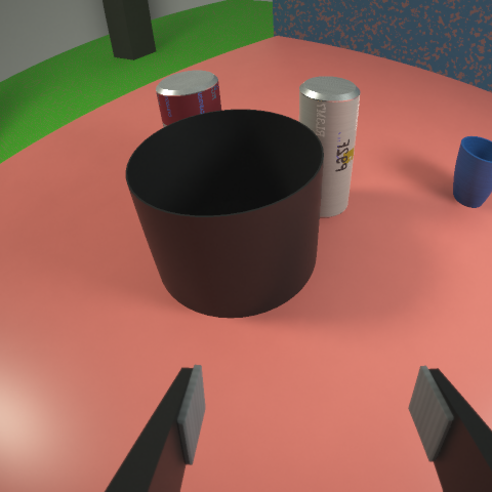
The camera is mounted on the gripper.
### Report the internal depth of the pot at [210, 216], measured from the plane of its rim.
Approximately 4.2 in

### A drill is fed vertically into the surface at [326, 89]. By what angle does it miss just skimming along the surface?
Approximately 89°

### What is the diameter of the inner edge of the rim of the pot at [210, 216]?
Approximately 5.8 in

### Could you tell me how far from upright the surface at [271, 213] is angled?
Approximately 0°

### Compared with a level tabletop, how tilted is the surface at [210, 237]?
Approximately 90°

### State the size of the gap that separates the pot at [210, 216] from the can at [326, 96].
Approximately 0.3 in

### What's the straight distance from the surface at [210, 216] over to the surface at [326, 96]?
Approximately 5.7 in

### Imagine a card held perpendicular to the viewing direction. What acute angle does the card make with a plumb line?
Approximately 45°

